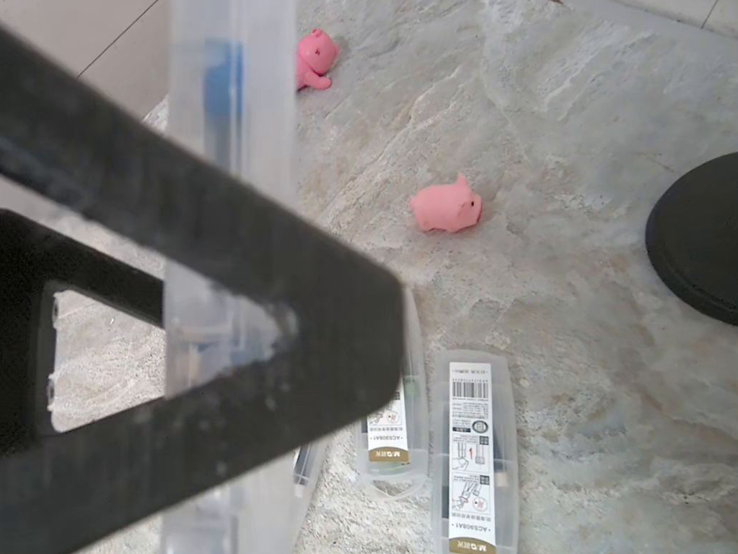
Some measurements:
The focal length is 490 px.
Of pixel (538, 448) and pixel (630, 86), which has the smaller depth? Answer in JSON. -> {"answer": "pixel (538, 448)"}
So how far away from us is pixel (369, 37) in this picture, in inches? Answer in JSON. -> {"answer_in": 21.1}
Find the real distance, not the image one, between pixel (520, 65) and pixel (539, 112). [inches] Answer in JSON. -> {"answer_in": 2.1}
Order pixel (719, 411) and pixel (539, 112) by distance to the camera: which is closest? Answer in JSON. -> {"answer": "pixel (719, 411)"}
